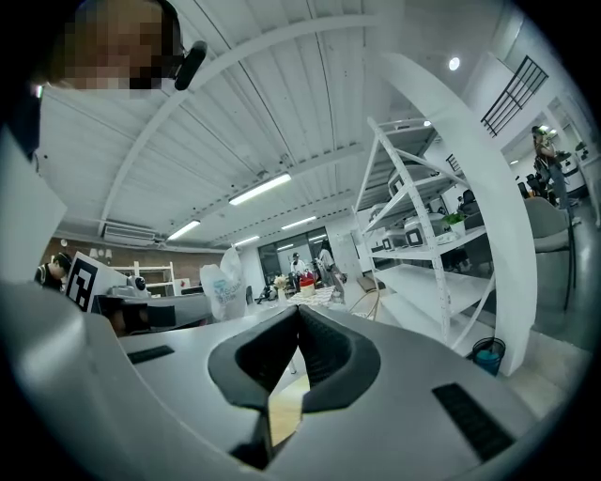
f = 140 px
Relative to the camera, pixel (303, 162) sits at a depth of 2.43 m.
The distance of pixel (363, 112) from pixel (303, 162) is about 1.29 m.
Pixel (214, 196) has a depth from the camera of 2.67 m.
